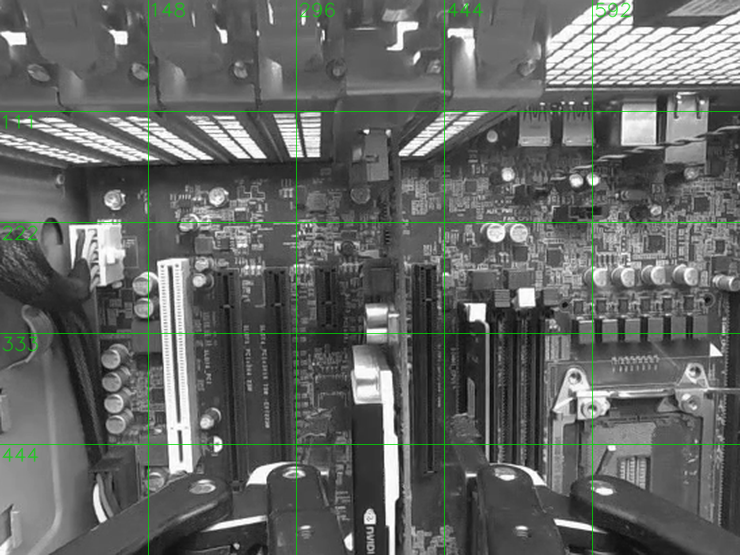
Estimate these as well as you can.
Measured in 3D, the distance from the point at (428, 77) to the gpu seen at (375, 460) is 10.3 cm.
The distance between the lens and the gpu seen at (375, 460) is 15.2 cm.
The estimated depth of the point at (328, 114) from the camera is 13.0 cm.
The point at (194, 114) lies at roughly 12.3 cm from the camera.
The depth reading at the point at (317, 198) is 22.1 cm.
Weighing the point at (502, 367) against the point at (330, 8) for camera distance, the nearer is the point at (330, 8).
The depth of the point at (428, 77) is 11.0 cm.
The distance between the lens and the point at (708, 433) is 24.6 cm.
